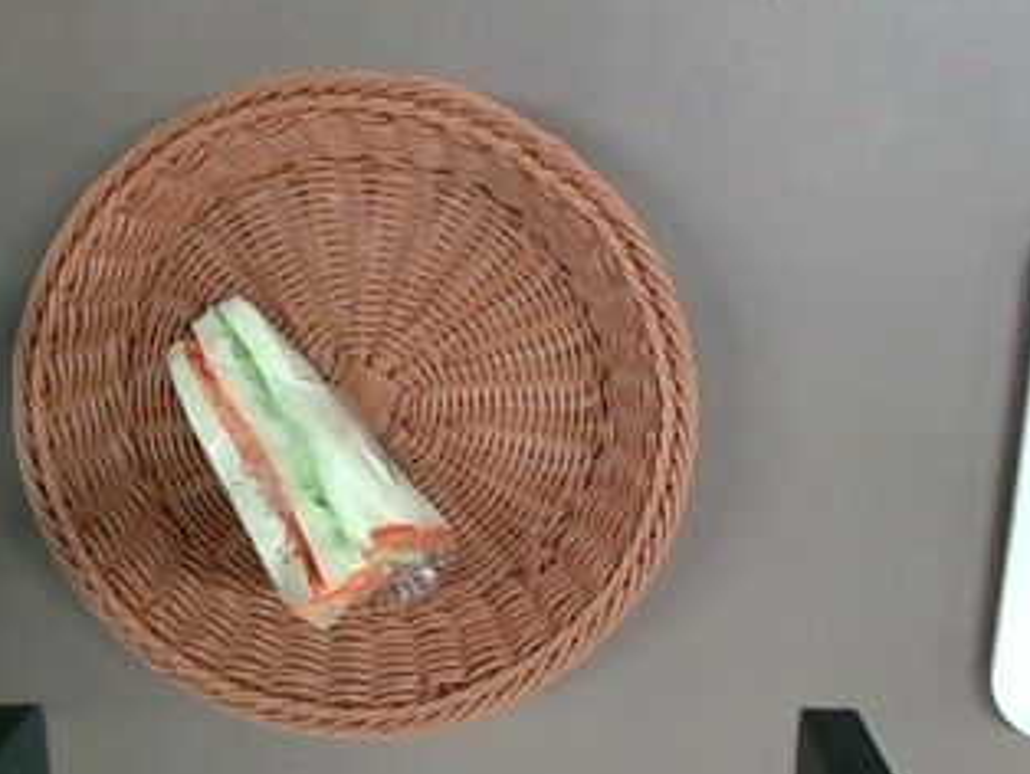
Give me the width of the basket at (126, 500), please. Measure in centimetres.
29.1cm

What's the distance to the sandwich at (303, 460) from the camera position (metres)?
0.510m

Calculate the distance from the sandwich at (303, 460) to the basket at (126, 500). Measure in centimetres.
12.2cm

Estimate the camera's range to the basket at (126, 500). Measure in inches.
22.9in

